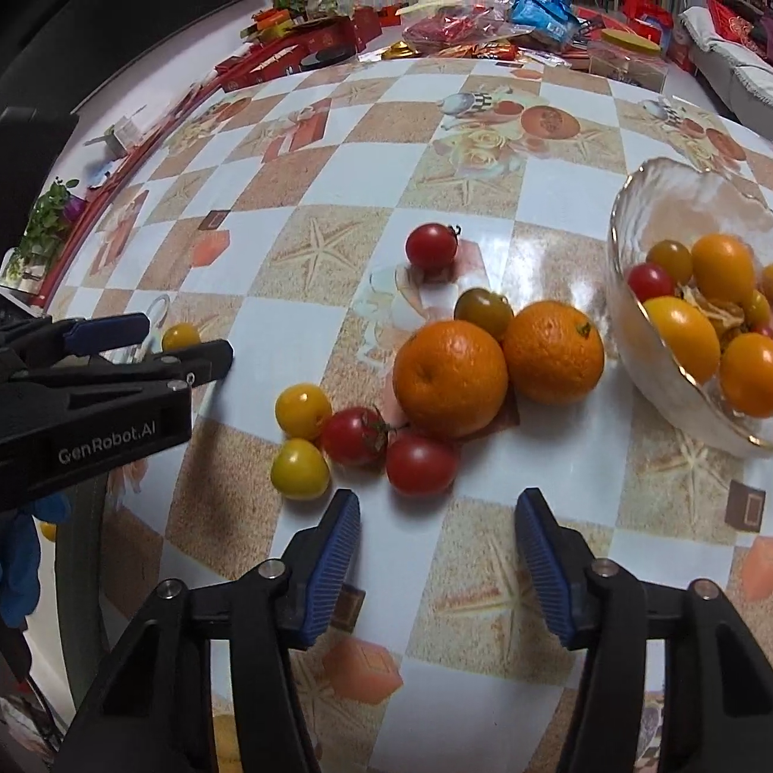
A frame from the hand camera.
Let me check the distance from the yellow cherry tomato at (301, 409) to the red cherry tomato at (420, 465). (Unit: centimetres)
4.8 cm
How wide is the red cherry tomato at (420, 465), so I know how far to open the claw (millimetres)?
24 mm
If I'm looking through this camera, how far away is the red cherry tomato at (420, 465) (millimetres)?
117 mm
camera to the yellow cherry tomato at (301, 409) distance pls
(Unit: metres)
0.126 m
